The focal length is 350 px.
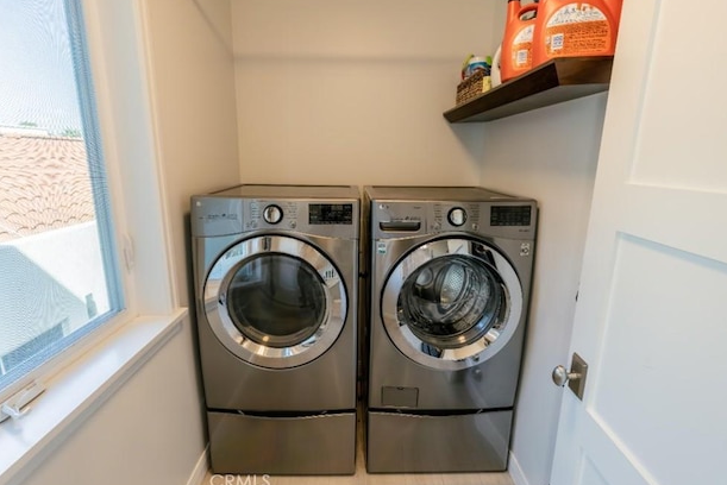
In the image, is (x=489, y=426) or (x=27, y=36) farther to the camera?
(x=489, y=426)

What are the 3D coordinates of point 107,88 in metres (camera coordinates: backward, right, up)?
(-1.07, -0.80, 0.48)

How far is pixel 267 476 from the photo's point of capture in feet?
5.32

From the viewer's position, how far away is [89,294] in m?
1.04

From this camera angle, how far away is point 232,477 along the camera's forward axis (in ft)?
5.25

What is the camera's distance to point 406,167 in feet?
6.77

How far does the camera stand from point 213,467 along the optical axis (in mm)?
1592

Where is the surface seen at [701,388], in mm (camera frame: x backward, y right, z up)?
(-571, 538, -232)

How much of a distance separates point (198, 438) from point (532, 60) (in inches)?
75.4

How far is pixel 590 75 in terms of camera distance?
870 mm

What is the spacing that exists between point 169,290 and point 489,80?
150cm

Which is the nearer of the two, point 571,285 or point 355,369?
point 571,285

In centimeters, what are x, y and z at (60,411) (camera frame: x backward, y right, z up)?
(-79, -69, -39)

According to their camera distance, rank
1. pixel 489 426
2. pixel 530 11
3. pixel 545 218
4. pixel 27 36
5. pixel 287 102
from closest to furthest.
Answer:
pixel 27 36 → pixel 530 11 → pixel 545 218 → pixel 489 426 → pixel 287 102

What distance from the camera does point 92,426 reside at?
89 cm

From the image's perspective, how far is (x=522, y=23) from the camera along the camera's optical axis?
43.7 inches

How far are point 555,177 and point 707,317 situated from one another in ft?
2.70

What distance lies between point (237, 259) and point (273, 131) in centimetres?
97

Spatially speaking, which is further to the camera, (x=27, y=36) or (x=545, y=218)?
(x=545, y=218)

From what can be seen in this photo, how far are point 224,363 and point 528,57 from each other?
158 cm

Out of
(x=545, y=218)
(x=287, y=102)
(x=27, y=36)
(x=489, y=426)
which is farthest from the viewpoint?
(x=287, y=102)

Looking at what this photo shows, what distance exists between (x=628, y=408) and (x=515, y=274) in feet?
2.26

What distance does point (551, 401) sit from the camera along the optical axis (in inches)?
51.3
